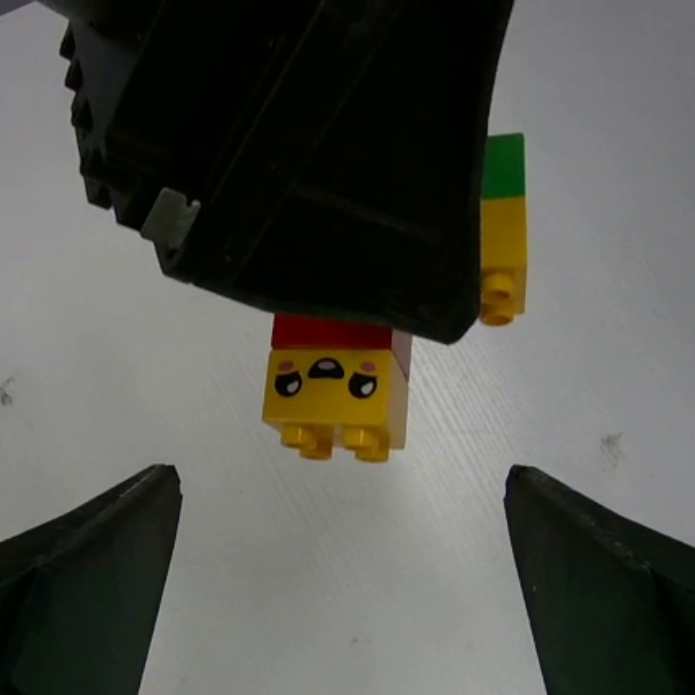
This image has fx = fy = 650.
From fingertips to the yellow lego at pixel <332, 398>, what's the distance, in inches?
0.8
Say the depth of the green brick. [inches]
6.4
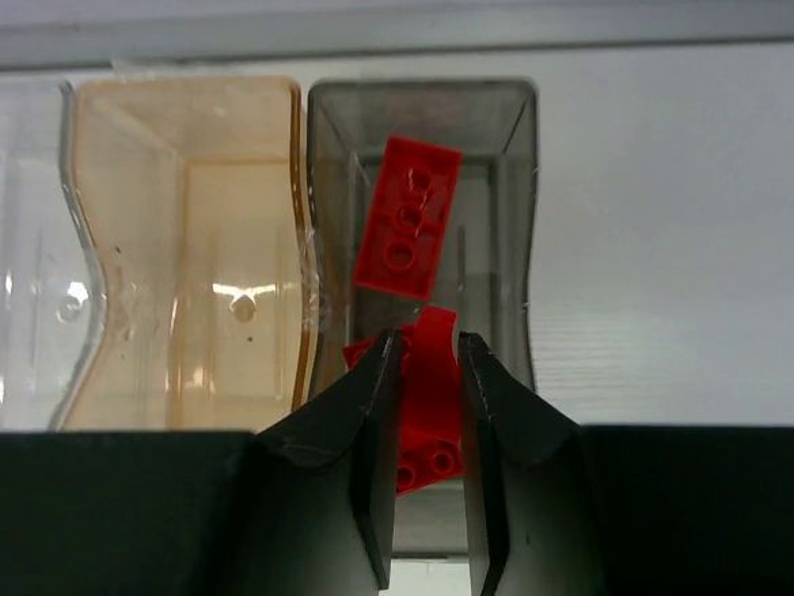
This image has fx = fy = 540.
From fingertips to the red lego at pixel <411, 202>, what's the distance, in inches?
3.4
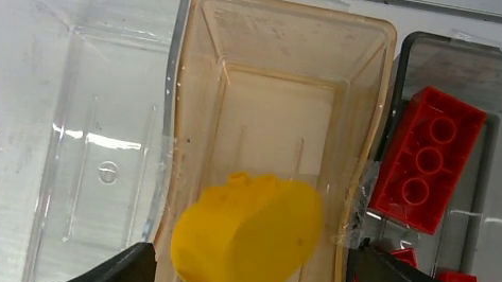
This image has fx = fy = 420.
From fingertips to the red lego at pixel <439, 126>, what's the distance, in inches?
4.5
